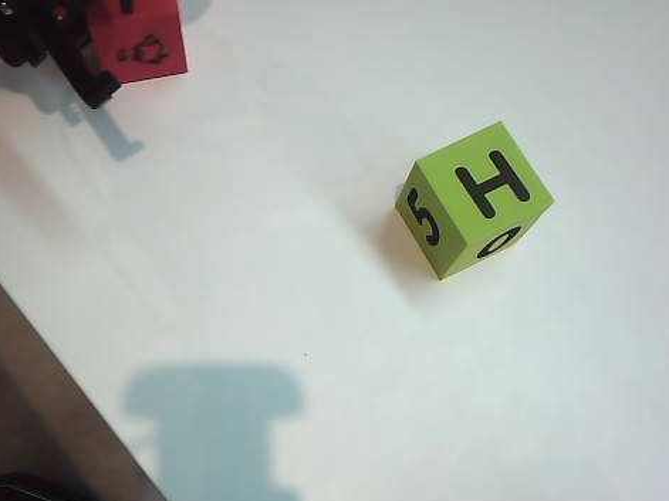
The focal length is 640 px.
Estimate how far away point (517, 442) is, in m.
0.338
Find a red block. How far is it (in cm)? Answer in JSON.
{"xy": [138, 43], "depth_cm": 36.5}
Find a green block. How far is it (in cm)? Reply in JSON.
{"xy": [469, 199], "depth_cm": 31.8}
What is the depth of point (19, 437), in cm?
108.3
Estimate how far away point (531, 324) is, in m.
0.354
